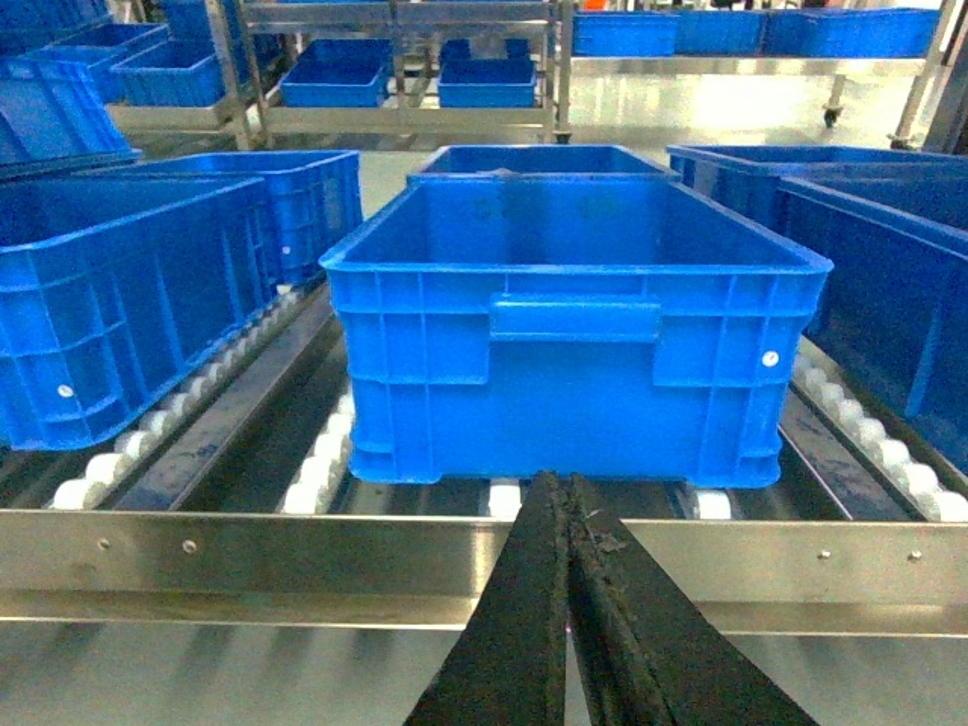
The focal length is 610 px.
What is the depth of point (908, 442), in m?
0.556
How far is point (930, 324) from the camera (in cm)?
49.0
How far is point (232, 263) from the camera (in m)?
0.707
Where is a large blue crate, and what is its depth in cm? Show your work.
Position in the image: (525, 316)
Opposite edges: (344, 327), (799, 333)
Span in the image = sqrt((799 - 344)^2 + (333 - 327)^2) = 455 px
True span ≈ 29.1 cm
Depth = focal length * true span / span in the image = 610 * 29.1 / 455 = 39.0 cm
